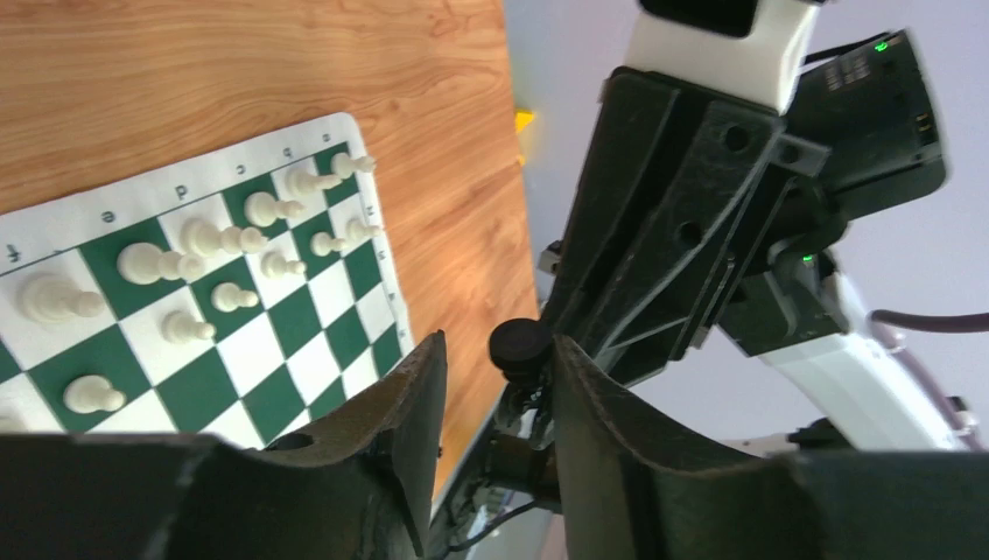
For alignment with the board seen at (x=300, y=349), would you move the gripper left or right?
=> left
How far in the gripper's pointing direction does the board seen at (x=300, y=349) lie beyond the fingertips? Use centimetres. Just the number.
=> 9.3
